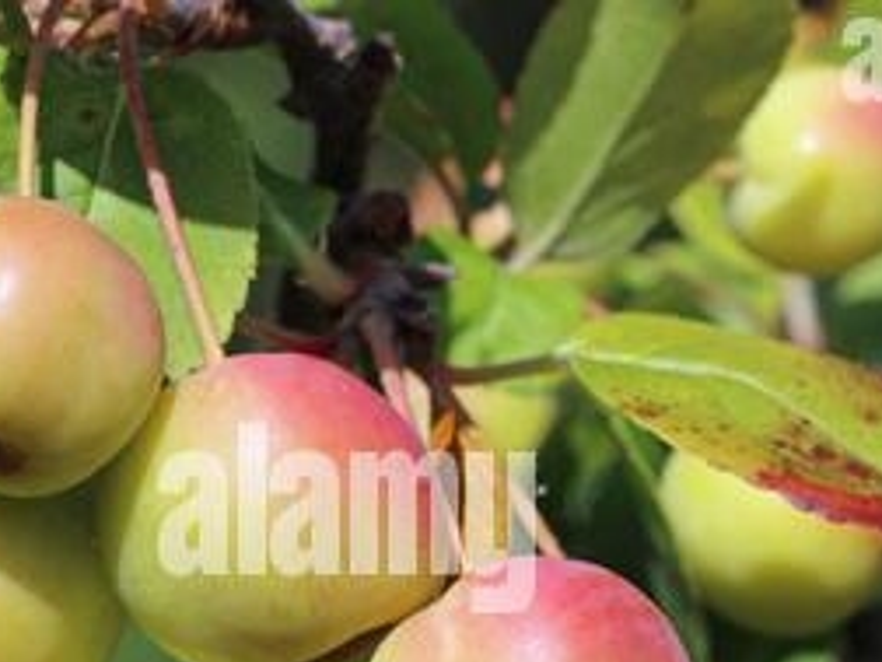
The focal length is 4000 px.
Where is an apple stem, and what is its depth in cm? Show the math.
Position in the image: (407, 411)
Endpoints: (372, 313), (463, 569)
Apparent size = √((463 − 372)² + (569 − 313)²) = 272 px
Actual size ≈ 2.6 cm
Depth = focal length × actual size / apparent size = 4000 × 2.6 / 272 = 38.2 cm
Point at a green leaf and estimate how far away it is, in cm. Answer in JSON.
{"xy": [813, 429], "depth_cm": 35.7}
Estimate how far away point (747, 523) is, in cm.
42.4
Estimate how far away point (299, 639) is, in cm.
34.1
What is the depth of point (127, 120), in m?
0.36
